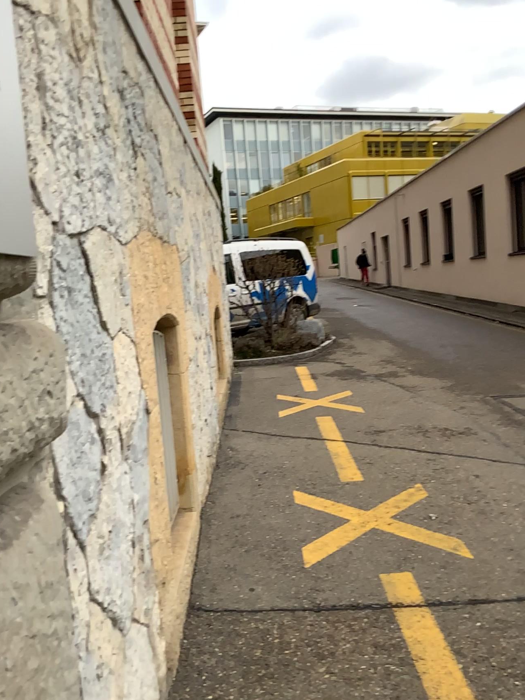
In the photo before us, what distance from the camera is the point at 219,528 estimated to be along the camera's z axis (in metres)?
3.56

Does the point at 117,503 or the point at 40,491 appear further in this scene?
the point at 117,503

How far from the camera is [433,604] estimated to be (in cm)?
271

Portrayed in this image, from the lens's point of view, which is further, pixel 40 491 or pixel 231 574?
pixel 231 574

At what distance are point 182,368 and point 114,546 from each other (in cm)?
148

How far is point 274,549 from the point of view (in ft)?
10.7

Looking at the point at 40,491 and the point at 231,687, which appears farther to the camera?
the point at 231,687

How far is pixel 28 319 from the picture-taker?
36.6 inches

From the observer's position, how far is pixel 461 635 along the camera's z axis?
2.48 metres

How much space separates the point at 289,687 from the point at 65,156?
1809 mm

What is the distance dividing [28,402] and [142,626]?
1.13 meters

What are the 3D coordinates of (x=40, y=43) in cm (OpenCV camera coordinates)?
(-45, -62, 130)

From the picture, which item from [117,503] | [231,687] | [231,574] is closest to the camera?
[117,503]

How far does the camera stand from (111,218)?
1.84 meters

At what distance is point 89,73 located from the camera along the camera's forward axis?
5.64ft

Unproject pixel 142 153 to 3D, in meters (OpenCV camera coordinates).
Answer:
(-0.48, -0.79, 2.61)

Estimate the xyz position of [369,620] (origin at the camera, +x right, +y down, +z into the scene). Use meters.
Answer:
(0.43, 1.08, 2.64)

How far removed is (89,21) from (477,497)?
3160 millimetres

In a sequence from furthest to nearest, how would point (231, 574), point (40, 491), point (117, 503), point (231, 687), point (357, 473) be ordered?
1. point (357, 473)
2. point (231, 574)
3. point (231, 687)
4. point (117, 503)
5. point (40, 491)

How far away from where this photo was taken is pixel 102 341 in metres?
1.66

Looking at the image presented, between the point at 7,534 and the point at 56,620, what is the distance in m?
0.14

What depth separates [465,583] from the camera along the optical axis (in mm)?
2854

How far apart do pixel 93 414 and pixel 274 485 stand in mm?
2824
